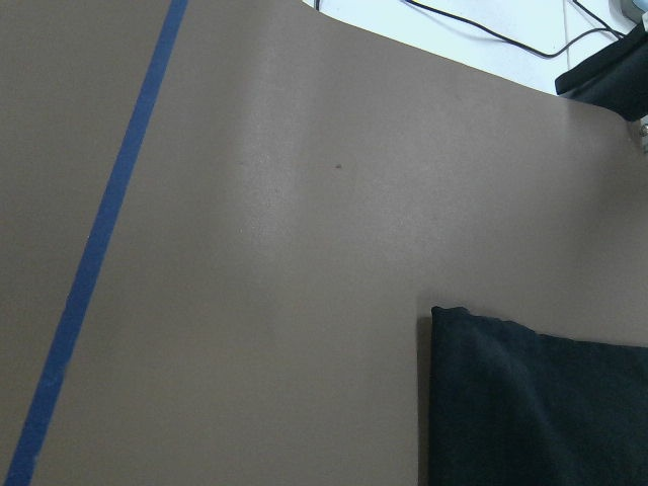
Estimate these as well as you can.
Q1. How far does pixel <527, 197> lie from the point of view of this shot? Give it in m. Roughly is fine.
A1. It's roughly 0.34 m from the lens.

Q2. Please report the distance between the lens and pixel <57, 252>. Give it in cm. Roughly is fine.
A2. It's roughly 24 cm from the lens.

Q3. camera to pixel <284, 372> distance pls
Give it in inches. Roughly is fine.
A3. 10 in.

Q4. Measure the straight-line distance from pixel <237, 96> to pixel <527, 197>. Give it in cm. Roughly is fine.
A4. ~21 cm

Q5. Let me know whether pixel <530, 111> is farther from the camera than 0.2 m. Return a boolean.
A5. true

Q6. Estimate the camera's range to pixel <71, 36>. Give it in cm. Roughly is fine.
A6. Depth: 27 cm.

